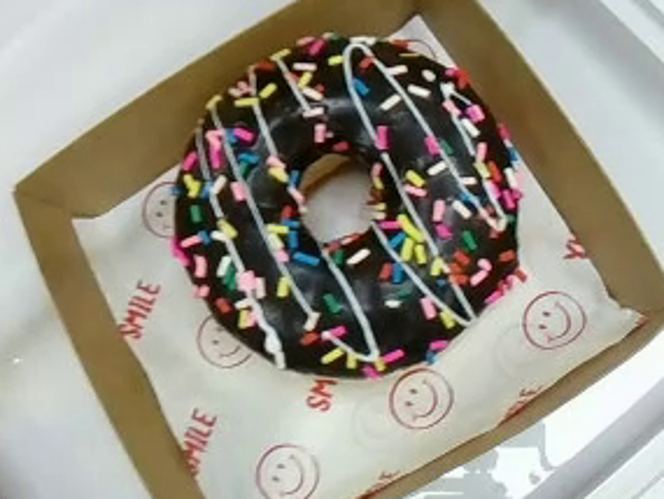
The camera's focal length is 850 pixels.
distance from camera to the brown card box @ x=112, y=364 (m) = 0.232
camera-to-spot at x=527, y=96 distance (m) = 0.227
the spot at x=478, y=481 camera depth (m) = 0.226
distance camera to the spot at x=420, y=269 (m) = 0.208
sensor-to-spot at x=485, y=329 distance (m) = 0.231
